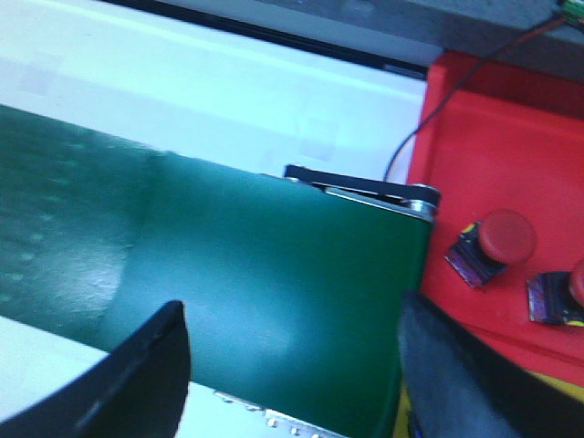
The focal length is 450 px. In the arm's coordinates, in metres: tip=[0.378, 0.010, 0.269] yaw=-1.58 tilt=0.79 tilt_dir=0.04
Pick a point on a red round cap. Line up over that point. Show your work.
Red round cap: at (507, 237)
Going straight down, the gripper lands at: (312, 378)
Gap right in the picture ≈ 0.133 m
Gap up in the picture ≈ 0.082 m
Picture right, in the arm's axes = (cos(yaw), sin(yaw)) = (cos(-1.58), sin(-1.58)) = (-0.009, -1.000)
Picture up, in the arm's axes = (-sin(yaw), cos(yaw)) = (1.000, -0.009)
Move = gap right × picture right + gap up × picture up = 0.133 × (-0.009, -1.000) + 0.082 × (1.000, -0.009) = (0.081, -0.134) m
Target = tip + move = (0.378, 0.010) + (0.081, -0.134) = (0.459, -0.124) m
Length of the move = √(0.081² + (-0.134)²) = 0.157 m
Lined up before the move (within 0.02 m)? 0.157 ≥ 0.02, so no
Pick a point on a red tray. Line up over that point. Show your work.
Red tray: at (504, 146)
Going straight down, the gripper lands at: (312, 378)
Gap right in the picture ≈ 0.177 m
Gap up in the picture ≈ 0.191 m
Picture right, in the arm's axes = (cos(yaw), sin(yaw)) = (cos(-1.58), sin(-1.58)) = (-0.009, -1.000)
Picture up, in the arm's axes = (-sin(yaw), cos(yaw)) = (1.000, -0.009)
Move = gap right × picture right + gap up × picture up = 0.177 × (-0.009, -1.000) + 0.191 × (1.000, -0.009) = (0.189, -0.179) m
Target = tip + move = (0.378, 0.010) + (0.189, -0.179) = (0.567, -0.169) m
Length of the move = √(0.189² + (-0.179)²) = 0.260 m
Lined up before the move (within 0.02 m)? 0.260 ≥ 0.02, so no
